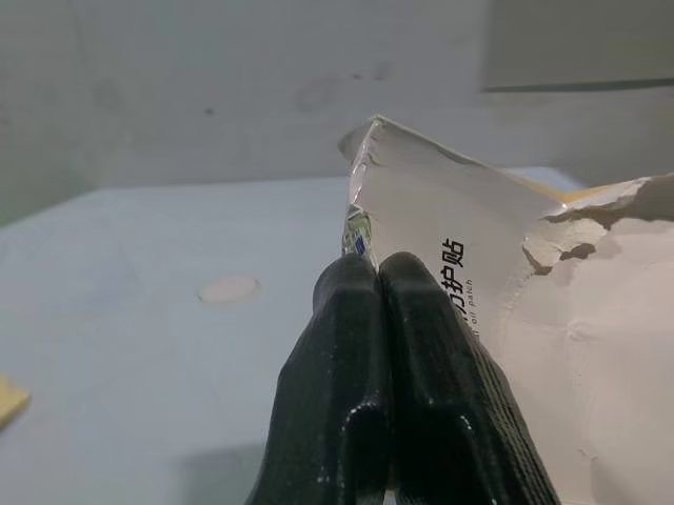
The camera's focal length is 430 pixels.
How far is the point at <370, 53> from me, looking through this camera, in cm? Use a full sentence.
The camera is separated from the point at <370, 53> by 80.8 centimetres.

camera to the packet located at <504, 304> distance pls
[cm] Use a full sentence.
In this image, the depth of the packet located at <504, 304> is roughly 12.9 centimetres.

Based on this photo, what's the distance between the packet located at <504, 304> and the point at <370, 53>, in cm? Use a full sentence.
The estimated distance from the point at <370, 53> to the packet located at <504, 304> is 78.0 centimetres.

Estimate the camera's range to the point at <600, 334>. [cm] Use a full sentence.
Measured from the camera, the point at <600, 334> is 12.2 centimetres away.

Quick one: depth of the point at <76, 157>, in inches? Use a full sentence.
The camera is separated from the point at <76, 157> by 34.4 inches.

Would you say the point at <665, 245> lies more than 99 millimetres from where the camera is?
yes

